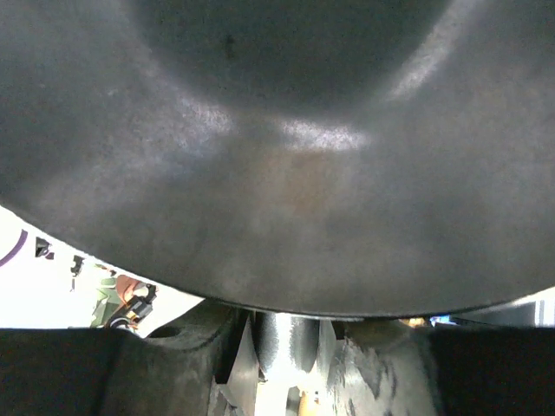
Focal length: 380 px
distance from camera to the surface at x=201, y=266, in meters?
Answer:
Approximately 0.081 meters.
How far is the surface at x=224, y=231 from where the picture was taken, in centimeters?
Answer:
I'd say 8.6 centimeters.
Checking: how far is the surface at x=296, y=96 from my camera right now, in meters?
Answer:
That's 0.096 meters.
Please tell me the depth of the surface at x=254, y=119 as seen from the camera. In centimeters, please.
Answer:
The surface at x=254, y=119 sits about 9.6 centimeters away.
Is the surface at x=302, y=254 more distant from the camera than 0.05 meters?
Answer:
yes
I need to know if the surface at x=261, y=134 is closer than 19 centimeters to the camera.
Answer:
yes
